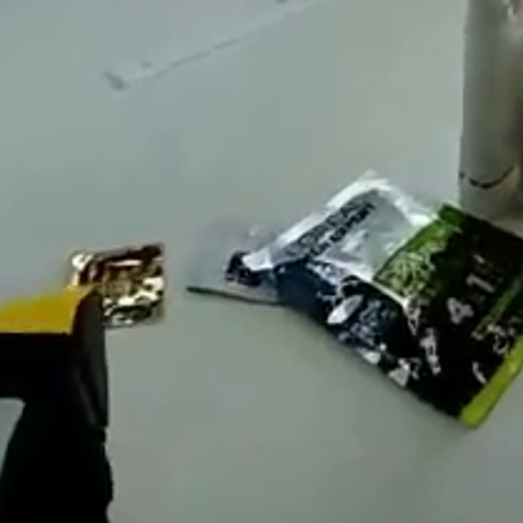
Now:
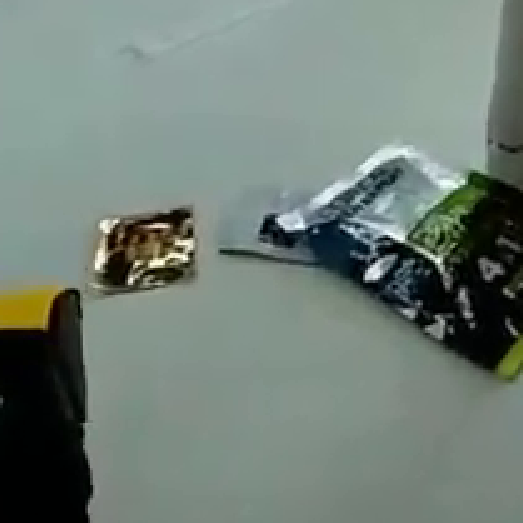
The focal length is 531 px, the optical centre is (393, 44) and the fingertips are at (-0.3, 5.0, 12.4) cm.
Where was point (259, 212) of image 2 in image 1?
[227, 249]
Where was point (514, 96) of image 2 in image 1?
[484, 129]
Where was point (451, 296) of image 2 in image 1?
[417, 340]
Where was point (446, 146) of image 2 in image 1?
[420, 178]
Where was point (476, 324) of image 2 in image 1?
[441, 368]
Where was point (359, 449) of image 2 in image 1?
[318, 493]
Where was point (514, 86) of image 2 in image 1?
[483, 119]
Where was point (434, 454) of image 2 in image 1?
[393, 501]
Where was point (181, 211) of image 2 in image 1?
[151, 248]
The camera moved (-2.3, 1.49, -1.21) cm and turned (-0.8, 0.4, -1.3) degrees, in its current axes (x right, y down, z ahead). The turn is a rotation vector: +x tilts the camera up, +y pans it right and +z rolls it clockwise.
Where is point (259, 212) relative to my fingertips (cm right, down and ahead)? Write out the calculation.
Match in image 1: (227, 249)
Lens distortion: too large to triangulate
Depth ≈ 31.1 cm
Right of the camera ≈ -8.3 cm
Down from the camera ≈ 10.4 cm
Offset = (right, down, depth) − fingertips = (-8.3, 10.4, 31.1) − (-0.3, 5.0, 12.4) = (-8.0, 5.4, 18.7) cm
Between the fingers? no
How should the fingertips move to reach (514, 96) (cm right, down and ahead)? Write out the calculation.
Match in image 1: (484, 129)
Lens distortion: small
Corrected for the turn = (484, 129) rotated by (0.8, -0.4, 1.3) degrees = (478, 123)
Disparity in x = 478 − 514 = -36 px
Pixels from centre = 478 − 393 = 85 px
Depth = (focal length × move right − pixels from centre × move ahead) ÷ disparity = (531 × (-2.3) − 85 × (-1.21)) ÷ (-36) = (-1221.3 − (-102.85)) ÷ (-36) = -1118.45 ÷ (-36) = 31.1 cm
Right of the camera = (x − centre x) × depth ÷ focal length = (514 − 393) × 31.1 ÷ 531 = 7.1 cm
Down from the camera = (y − centre y) × depth ÷ focal length = (96 − 44) × 31.1 ÷ 531 = 3.0 cm
Offset = (right, down, depth) − fingertips = (7.1, 3.0, 31.1) − (-0.3, 5.0, 12.4) = (7.4, -2.0, 18.7) cm
Between the fingers? no
